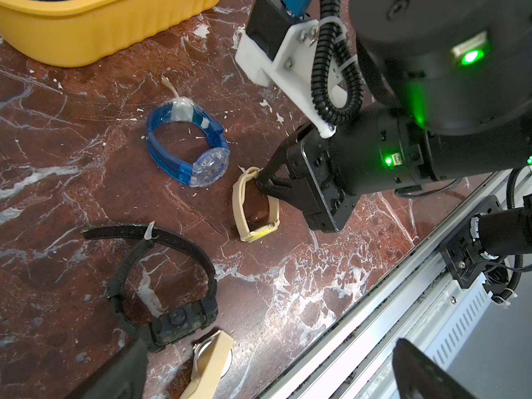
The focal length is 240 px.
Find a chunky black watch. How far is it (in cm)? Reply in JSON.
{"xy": [173, 325], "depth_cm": 15.4}
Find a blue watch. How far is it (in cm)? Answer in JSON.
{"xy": [199, 173], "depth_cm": 20.3}
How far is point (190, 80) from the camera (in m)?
0.254
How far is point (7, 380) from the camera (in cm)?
15.5
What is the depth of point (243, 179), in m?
0.235
